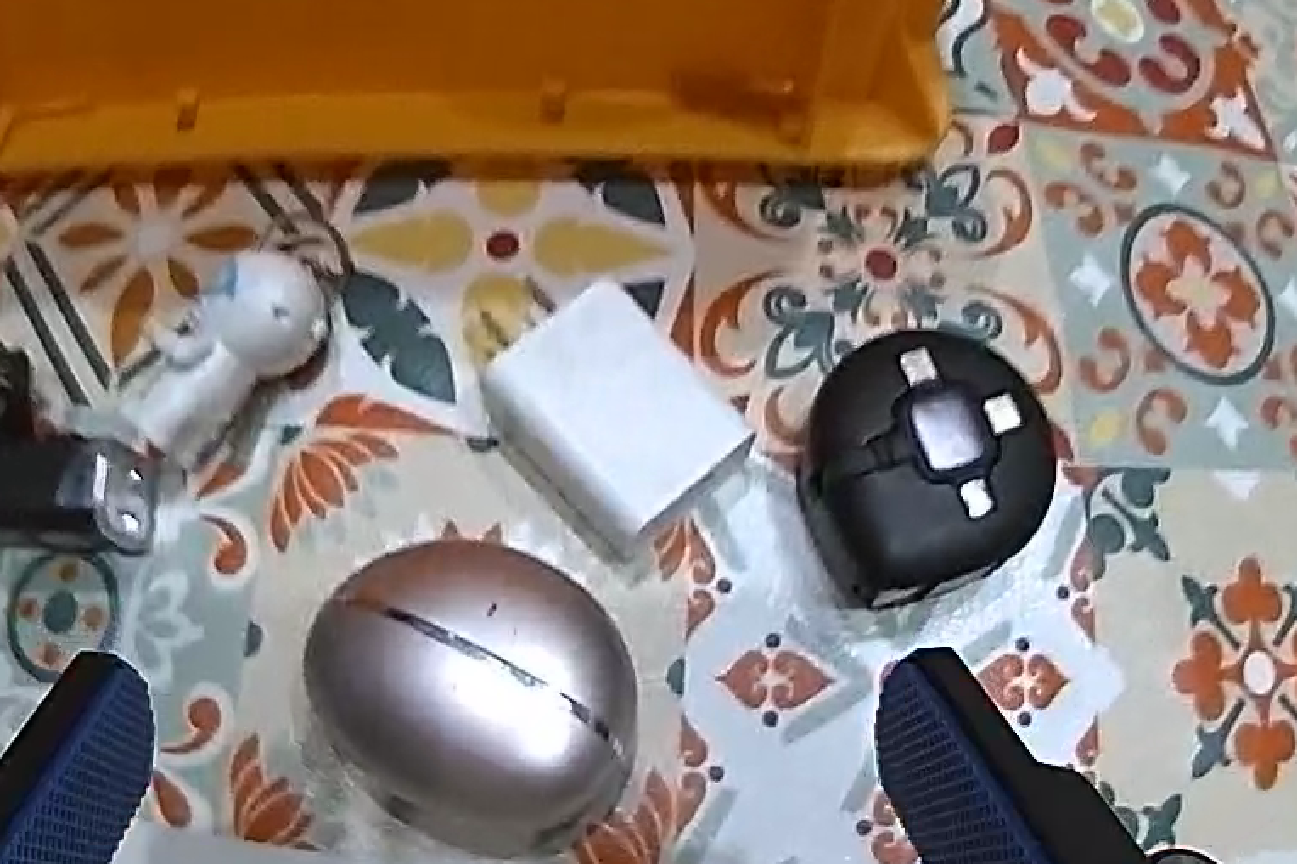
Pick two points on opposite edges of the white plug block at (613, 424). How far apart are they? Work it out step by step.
Real size: about 4.8 cm
Opposite edges: (527, 332), (690, 506)
Apparent size = sqrt((690 - 527)^2 + (506 - 332)^2) = 238 px
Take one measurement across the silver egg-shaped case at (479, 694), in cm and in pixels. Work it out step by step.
Real size: about 6.5 cm
Opposite edges: (323, 605), (628, 780)
Apparent size = sqrt((628 - 323)^2 + (780 - 605)^2) = 352 px
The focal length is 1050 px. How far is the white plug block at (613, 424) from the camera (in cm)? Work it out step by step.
Distance = focal length * real size / apparent size = 1050 * 4.8 / 238 = 21.2 cm
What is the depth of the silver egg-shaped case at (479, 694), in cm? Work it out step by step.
Distance = focal length * real size / apparent size = 1050 * 6.5 / 352 = 19.4 cm
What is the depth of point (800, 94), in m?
0.238
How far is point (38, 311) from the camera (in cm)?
25.5
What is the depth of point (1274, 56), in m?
0.269
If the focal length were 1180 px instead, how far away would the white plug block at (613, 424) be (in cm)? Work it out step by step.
Distance = focal length * real size / apparent size = 1180 * 4.8 / 238 = 23.8 cm
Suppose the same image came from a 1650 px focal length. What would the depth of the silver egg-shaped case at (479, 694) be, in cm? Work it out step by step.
Distance = focal length * real size / apparent size = 1650 * 6.5 / 352 = 30.5 cm
